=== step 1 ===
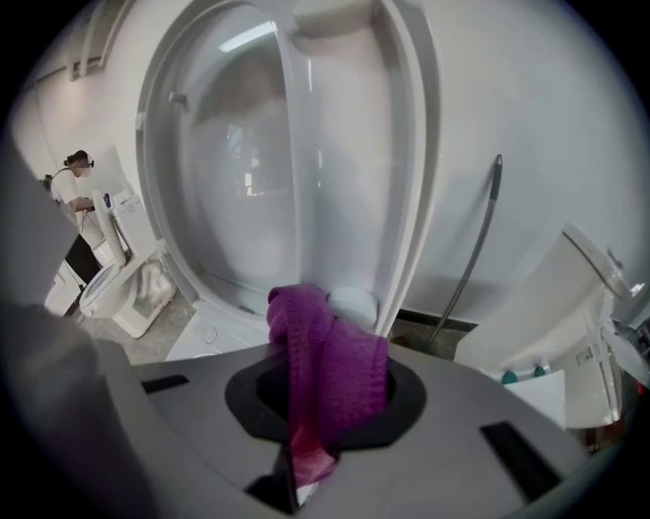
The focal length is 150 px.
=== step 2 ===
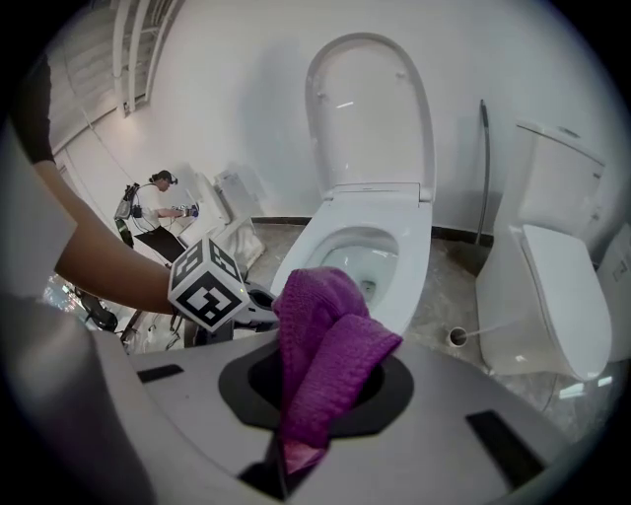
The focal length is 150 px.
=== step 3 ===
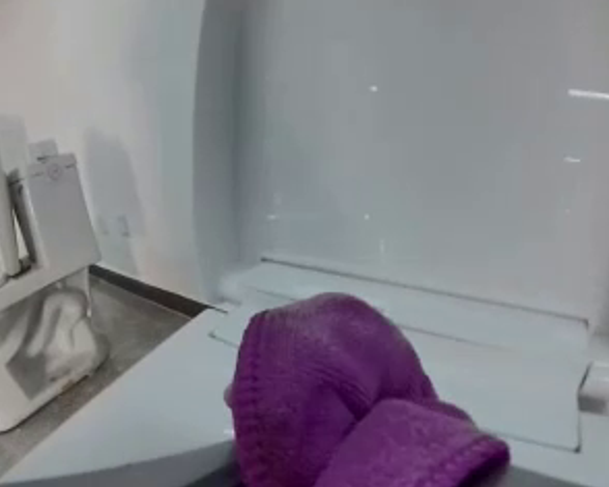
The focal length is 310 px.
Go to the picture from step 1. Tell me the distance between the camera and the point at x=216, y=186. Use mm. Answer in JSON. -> {"estimate_mm": 179}
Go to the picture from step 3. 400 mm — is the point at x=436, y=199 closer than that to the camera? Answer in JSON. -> {"estimate": true}
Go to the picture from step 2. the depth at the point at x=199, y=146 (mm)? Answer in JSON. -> {"estimate_mm": 1275}
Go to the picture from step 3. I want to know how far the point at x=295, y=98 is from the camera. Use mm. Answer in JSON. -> {"estimate_mm": 281}
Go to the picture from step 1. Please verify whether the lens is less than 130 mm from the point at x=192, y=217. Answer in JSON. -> {"estimate": false}
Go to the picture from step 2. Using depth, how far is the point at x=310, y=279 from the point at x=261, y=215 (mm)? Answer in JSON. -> {"estimate_mm": 1835}
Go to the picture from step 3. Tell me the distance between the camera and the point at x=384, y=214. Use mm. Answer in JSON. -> {"estimate_mm": 260}
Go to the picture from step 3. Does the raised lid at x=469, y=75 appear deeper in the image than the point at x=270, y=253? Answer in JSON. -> {"estimate": false}
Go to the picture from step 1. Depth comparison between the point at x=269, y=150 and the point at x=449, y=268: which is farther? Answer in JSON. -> {"estimate": "point at x=449, y=268"}
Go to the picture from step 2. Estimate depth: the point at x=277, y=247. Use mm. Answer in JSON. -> {"estimate_mm": 1351}
